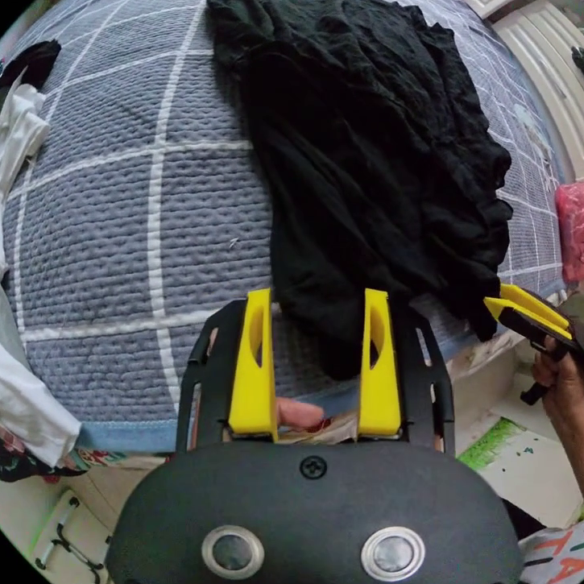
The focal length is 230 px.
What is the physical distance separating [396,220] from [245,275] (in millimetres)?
158

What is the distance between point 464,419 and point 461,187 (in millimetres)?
1353

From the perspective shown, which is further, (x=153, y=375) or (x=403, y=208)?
(x=403, y=208)

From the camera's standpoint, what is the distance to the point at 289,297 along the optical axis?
7.19 inches

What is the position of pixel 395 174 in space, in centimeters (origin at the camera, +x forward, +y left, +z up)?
(21.0, -10.9, 12.9)

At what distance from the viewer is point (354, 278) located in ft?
0.608

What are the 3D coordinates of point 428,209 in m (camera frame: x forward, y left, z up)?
(0.217, -0.153, 0.095)

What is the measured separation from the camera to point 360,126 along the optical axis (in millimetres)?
188

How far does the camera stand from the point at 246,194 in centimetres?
18.9

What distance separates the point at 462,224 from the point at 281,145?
0.688ft

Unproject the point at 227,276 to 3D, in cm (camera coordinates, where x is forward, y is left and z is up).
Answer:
(18.5, 5.3, 1.3)

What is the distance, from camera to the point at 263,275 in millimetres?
192

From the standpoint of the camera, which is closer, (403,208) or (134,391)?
(134,391)

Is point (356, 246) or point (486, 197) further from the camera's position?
point (486, 197)

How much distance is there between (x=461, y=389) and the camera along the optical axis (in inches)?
35.71

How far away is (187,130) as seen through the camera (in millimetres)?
170

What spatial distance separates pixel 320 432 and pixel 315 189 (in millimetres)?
239

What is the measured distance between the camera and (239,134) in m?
0.183

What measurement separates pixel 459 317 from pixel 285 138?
29.5 centimetres

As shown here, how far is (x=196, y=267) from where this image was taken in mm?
178

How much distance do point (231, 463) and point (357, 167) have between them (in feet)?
0.734
